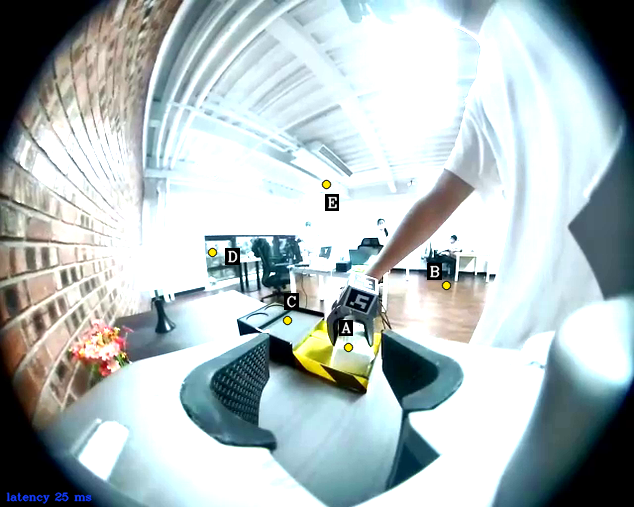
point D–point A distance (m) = 4.30
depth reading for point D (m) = 3.45
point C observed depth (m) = 0.52
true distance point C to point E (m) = 4.54
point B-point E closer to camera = point B
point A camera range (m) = 0.32
